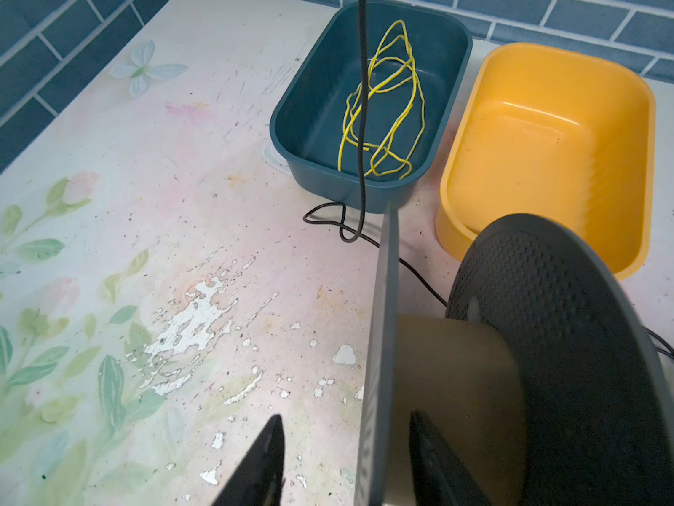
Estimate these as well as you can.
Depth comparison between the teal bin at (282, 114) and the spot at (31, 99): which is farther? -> The spot at (31, 99).
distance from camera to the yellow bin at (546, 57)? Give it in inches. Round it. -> About 12 inches.
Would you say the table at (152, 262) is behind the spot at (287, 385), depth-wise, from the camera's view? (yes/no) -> Yes.
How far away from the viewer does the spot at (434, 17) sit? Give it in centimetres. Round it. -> About 34 centimetres.
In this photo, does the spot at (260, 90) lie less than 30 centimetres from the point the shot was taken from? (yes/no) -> No.
